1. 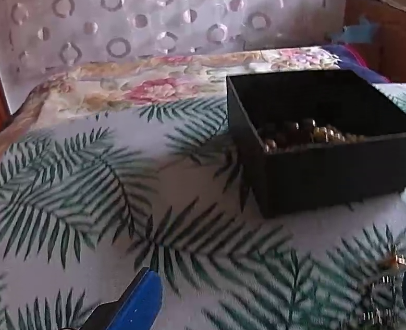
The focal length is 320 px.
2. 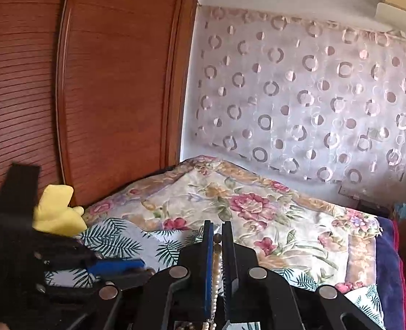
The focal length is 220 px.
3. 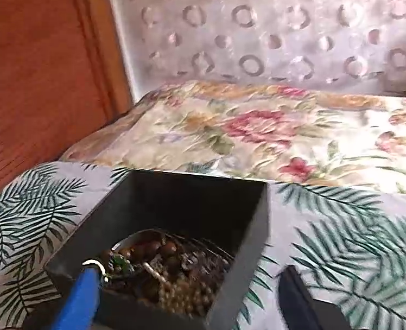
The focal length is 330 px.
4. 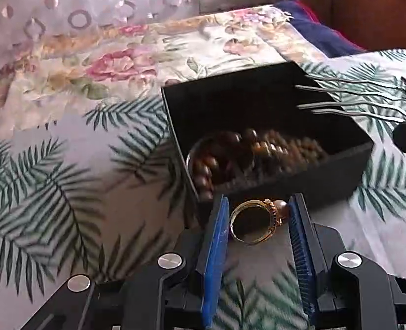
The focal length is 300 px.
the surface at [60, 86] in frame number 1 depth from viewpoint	117.7 cm
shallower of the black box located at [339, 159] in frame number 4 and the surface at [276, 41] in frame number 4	the black box located at [339, 159] in frame number 4
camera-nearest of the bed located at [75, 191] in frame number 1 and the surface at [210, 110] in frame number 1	the bed located at [75, 191] in frame number 1
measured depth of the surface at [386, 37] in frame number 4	128.5 cm
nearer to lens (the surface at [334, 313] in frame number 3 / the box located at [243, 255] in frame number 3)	the surface at [334, 313] in frame number 3
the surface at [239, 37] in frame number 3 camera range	198.0 cm
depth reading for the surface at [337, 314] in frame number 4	6.4 cm
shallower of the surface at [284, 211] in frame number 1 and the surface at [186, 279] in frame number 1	the surface at [186, 279] in frame number 1
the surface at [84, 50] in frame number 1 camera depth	191.4 cm
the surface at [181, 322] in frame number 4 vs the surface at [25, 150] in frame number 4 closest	the surface at [181, 322] in frame number 4
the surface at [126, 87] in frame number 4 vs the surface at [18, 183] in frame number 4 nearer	the surface at [18, 183] in frame number 4
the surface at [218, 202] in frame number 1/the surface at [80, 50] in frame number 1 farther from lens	the surface at [80, 50] in frame number 1
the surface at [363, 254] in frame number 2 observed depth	80.8 cm
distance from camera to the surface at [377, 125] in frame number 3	101.8 cm
